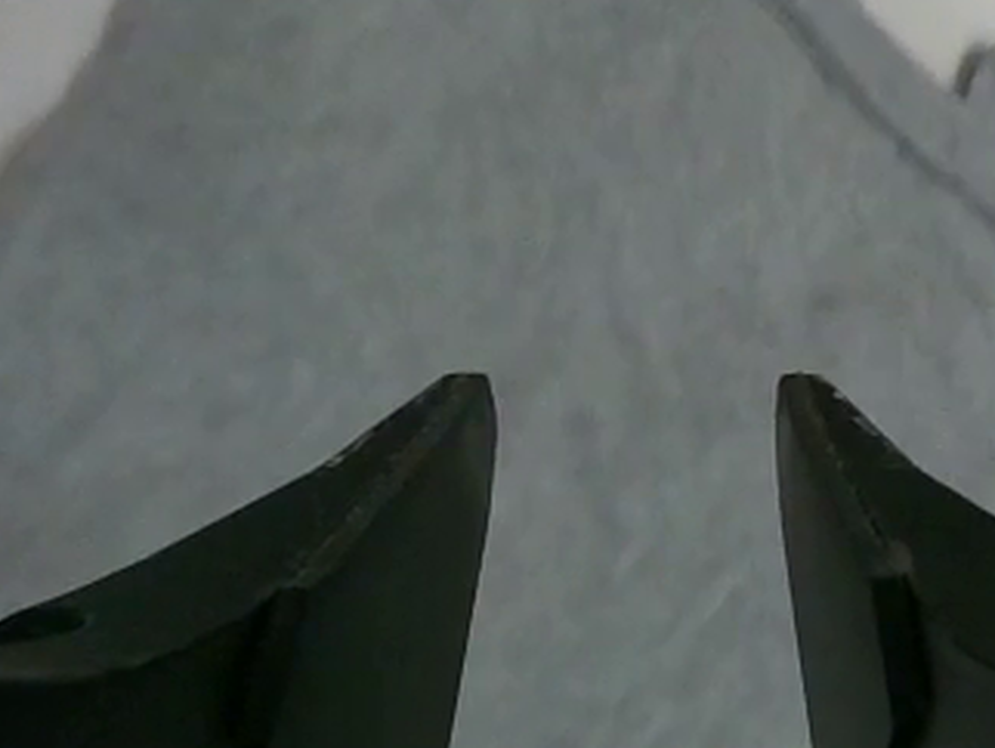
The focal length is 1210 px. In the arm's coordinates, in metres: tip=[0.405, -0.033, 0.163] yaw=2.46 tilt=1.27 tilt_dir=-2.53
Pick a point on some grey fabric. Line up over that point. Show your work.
Grey fabric: pixel (486, 72)
Going straight down, the gripper lands at: (182, 494)
Gap right in the image ≈ 0.068 m
Gap up in the image ≈ 0.117 m
Image right, in the arm's axes = (cos(yaw), sin(yaw)) = (cos(2.46), sin(2.46)) = (-0.777, 0.630)
Image up, in the arm's axes = (-sin(yaw), cos(yaw)) = (-0.630, -0.777)
Move = gap right × image right + gap up × image up = 0.068 × (-0.777, 0.630) + 0.117 × (-0.630, -0.777) = (-0.127, -0.048) m
New position = tip + move = (0.405, -0.033) + (-0.127, -0.048) = (0.278, -0.081) m
Distance to move = √((-0.127)² + (-0.048)²) = 0.136 m
Lined up already (within 0.02 m)? 0.136 ≥ 0.02, so no
